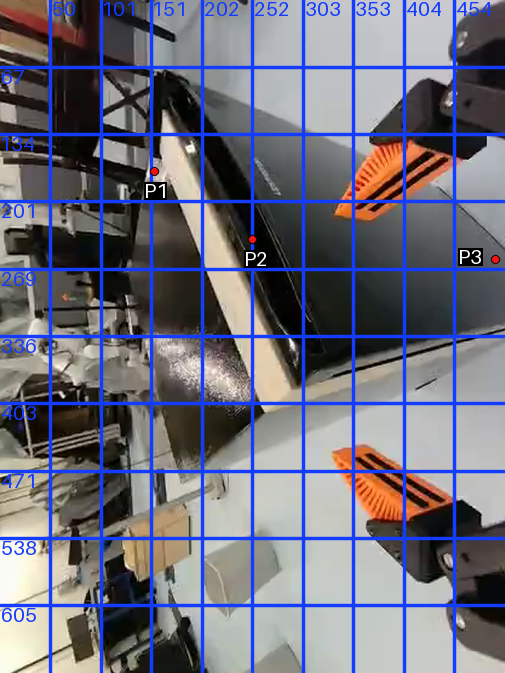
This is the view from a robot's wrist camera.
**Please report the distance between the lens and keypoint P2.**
11in

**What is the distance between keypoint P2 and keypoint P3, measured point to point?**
24in

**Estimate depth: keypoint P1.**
19in

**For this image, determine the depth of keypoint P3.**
23in

